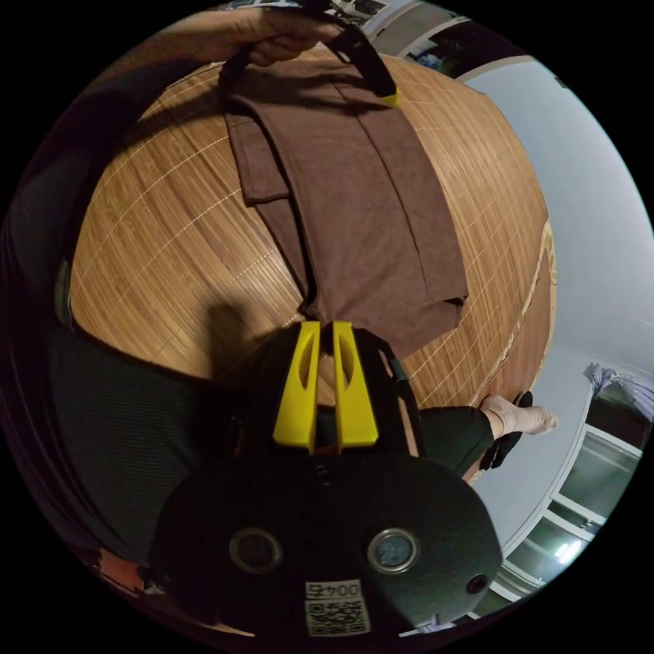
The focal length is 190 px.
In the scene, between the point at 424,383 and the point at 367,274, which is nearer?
the point at 367,274

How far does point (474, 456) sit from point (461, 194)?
0.57 m

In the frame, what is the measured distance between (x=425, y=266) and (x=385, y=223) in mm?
80

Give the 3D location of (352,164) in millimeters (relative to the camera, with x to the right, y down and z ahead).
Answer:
(30, -208, 182)

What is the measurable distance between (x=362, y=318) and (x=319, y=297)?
6.0 centimetres

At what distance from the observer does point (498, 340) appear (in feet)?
1.35

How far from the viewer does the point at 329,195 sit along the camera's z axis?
184 millimetres

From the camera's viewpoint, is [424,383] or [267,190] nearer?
[267,190]

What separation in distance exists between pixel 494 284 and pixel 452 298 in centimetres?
23.2

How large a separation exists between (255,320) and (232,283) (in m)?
0.05

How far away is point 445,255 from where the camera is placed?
9.36 inches

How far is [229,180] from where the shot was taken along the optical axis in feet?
0.51

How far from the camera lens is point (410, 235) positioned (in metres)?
0.22

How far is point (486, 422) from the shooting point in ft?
1.15

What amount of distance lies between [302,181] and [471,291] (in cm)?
37.3

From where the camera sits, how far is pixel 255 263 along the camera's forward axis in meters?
0.19

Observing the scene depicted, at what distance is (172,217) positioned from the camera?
145mm

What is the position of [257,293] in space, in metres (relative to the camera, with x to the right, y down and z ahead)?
(-0.078, -0.042, 0.199)

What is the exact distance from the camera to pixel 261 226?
184 mm

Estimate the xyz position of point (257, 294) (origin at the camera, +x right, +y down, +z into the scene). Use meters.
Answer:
(-0.078, -0.041, 0.199)
